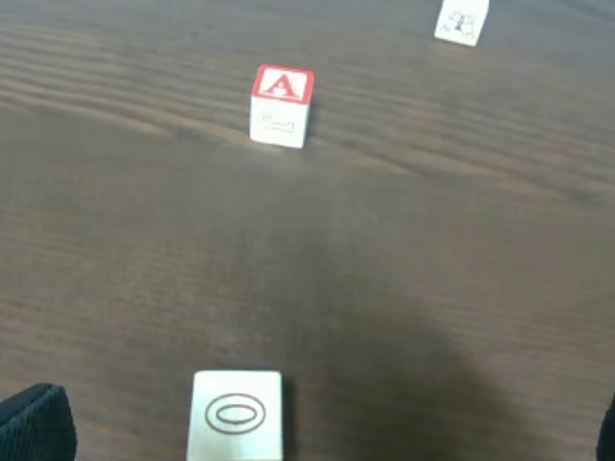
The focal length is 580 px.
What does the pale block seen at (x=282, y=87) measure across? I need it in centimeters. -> Maybe 2.9 cm.
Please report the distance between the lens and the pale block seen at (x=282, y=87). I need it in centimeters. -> It's about 29.8 cm away.
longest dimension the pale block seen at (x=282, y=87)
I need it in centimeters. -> 4.1 cm or so.
